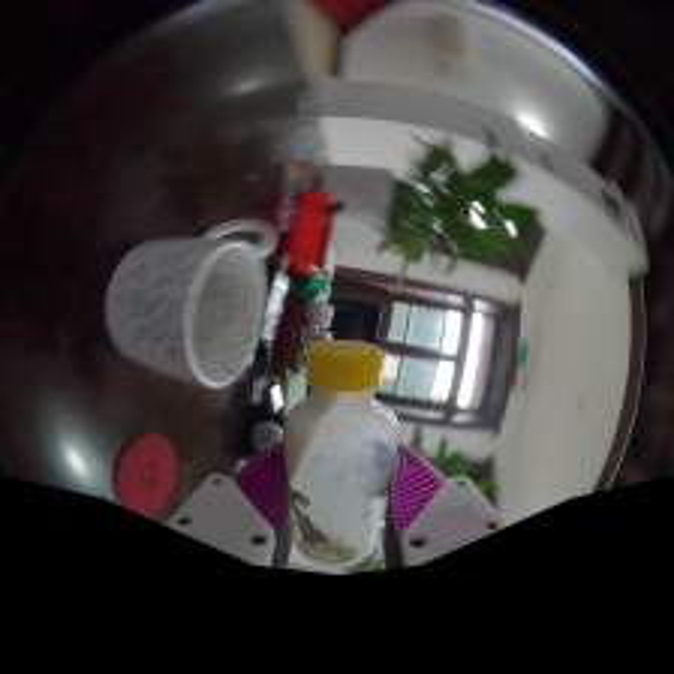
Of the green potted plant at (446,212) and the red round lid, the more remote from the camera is the green potted plant.
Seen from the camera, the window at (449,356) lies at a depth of 3509 mm.
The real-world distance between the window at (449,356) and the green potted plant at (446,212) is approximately 3386 mm.
